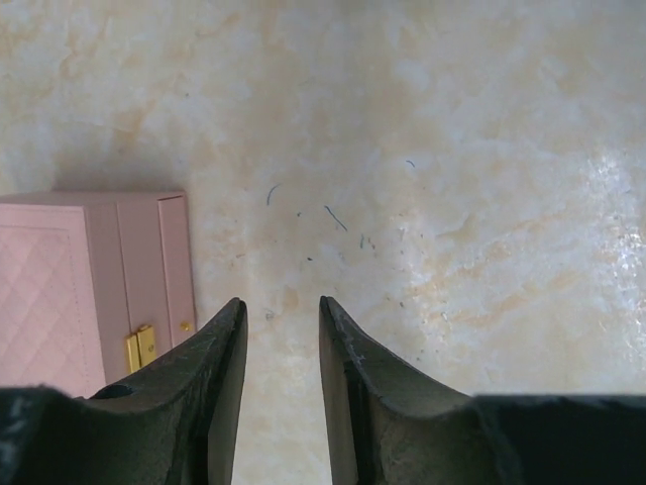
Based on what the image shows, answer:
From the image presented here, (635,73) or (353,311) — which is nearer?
(635,73)

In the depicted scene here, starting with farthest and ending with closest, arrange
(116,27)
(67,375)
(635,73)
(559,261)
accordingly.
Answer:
(116,27), (67,375), (559,261), (635,73)

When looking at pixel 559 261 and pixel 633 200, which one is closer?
pixel 633 200

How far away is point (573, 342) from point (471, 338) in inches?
2.39

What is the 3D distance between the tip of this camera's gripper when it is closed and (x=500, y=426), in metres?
0.119

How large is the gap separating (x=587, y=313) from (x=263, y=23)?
29.2 cm

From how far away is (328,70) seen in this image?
0.305 metres

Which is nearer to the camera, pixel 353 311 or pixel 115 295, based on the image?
pixel 115 295

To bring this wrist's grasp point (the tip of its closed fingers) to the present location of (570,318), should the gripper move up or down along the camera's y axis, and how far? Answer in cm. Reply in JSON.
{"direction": "down", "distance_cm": 2.7}

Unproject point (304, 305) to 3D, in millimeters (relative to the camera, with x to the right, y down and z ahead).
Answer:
(-16, 50, 348)

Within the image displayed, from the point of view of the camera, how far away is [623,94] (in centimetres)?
25.0

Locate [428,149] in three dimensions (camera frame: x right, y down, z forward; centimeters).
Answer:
(6.8, -6.1, 29.1)

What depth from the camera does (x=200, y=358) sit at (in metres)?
0.090

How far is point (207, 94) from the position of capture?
0.341 m

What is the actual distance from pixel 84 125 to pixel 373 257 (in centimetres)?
29.4

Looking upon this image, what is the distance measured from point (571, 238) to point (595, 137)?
0.060 meters

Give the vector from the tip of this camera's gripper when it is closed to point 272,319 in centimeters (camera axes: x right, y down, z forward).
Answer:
(-2.9, 4.3, 21.3)

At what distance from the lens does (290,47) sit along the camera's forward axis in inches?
12.27

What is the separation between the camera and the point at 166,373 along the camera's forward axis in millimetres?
81

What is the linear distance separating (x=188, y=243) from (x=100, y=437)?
0.345 m

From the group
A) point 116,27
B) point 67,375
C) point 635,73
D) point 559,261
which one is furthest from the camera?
point 116,27

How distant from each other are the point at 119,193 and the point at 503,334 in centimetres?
32.7

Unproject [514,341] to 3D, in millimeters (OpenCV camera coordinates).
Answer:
(127, 66, 298)

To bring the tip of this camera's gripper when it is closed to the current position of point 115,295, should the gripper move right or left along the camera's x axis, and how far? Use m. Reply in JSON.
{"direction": "left", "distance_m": 0.133}

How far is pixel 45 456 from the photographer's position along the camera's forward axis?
0.101 feet

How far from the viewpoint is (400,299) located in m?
0.320

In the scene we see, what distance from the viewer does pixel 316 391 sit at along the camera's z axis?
1.179 feet
